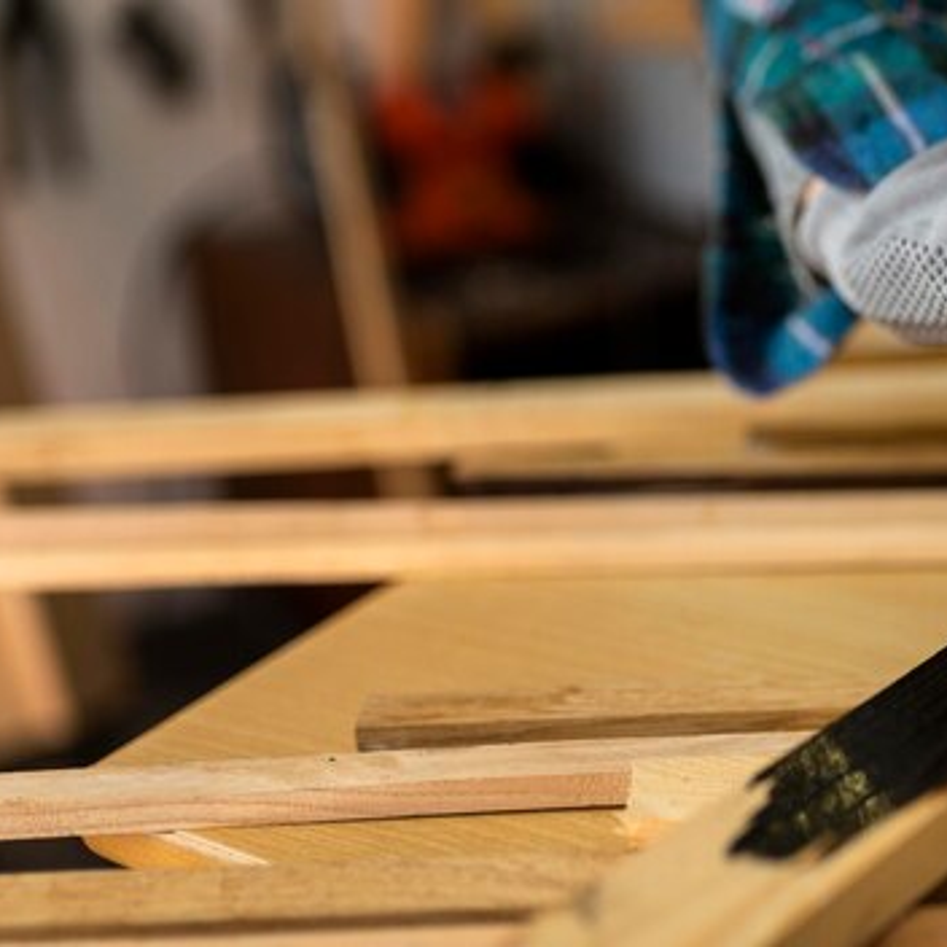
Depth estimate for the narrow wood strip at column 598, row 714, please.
approximately 76.9 centimetres

